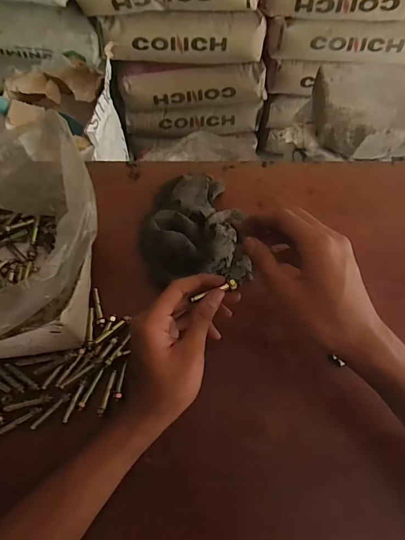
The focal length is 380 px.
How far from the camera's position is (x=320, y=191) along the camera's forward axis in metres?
0.501

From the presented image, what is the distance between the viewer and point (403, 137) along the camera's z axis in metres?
0.732

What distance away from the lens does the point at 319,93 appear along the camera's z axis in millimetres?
807

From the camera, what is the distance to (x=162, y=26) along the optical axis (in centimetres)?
90.4

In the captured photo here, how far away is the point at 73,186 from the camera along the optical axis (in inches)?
14.98

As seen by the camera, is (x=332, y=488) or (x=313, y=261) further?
(x=332, y=488)

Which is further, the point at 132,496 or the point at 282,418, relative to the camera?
the point at 282,418

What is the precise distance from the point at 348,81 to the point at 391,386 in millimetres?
699

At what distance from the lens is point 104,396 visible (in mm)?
379

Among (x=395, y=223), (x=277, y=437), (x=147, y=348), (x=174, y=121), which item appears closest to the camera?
(x=147, y=348)

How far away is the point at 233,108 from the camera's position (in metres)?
1.118

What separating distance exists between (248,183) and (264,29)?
633 millimetres

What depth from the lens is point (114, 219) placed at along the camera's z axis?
473mm

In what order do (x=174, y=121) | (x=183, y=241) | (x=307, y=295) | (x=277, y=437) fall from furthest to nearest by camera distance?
1. (x=174, y=121)
2. (x=183, y=241)
3. (x=277, y=437)
4. (x=307, y=295)

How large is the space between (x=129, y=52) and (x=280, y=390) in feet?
2.907

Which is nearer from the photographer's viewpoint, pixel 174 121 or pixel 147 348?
pixel 147 348

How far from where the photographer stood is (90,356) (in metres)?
0.390

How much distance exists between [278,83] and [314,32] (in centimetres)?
15.7

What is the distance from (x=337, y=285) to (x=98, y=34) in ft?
3.010

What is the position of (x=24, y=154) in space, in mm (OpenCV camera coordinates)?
(-192, -123, 408)

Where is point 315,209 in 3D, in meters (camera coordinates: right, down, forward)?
(0.144, -0.077, 0.489)

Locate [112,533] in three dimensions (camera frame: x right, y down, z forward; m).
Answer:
(-0.078, 0.231, 0.322)

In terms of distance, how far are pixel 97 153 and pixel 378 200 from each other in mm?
463
